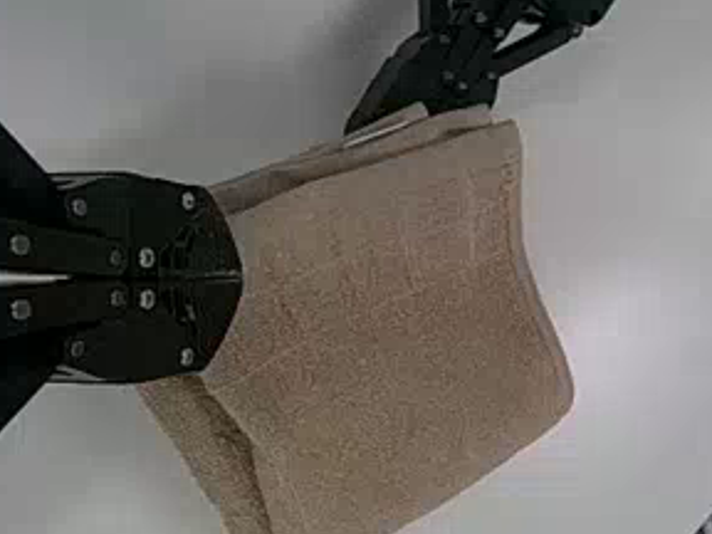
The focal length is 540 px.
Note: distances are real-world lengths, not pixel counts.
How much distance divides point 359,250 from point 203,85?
104 millimetres

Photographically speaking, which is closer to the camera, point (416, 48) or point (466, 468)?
point (416, 48)

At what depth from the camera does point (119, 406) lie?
25.2 cm

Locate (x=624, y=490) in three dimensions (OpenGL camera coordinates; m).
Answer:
(0.203, -0.170, -0.381)

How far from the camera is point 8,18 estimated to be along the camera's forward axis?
0.740ft

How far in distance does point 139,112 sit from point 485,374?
208mm

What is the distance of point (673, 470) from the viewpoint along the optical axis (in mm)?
401

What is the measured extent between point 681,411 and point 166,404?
38.0cm

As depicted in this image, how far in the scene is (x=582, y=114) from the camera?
33.2cm

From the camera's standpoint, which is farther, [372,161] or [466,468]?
[466,468]

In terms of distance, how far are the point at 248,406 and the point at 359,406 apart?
0.052 metres

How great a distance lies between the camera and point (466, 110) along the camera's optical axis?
0.802 feet

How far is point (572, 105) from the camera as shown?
1.076 ft

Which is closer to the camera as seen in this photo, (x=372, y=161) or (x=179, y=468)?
(x=372, y=161)

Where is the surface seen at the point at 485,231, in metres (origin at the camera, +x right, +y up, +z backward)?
(0.066, 0.018, -0.265)

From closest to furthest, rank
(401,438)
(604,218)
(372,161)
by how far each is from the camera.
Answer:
(372,161) < (401,438) < (604,218)

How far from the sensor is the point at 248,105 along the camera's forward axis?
0.261 m

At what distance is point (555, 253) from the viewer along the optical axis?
1.099 feet

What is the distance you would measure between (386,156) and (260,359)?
103 millimetres

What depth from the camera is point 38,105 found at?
23.2 cm

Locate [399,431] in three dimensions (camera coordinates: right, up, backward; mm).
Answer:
(22, -81, -263)

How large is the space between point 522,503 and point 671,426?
0.487 feet

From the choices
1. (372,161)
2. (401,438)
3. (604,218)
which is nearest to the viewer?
(372,161)
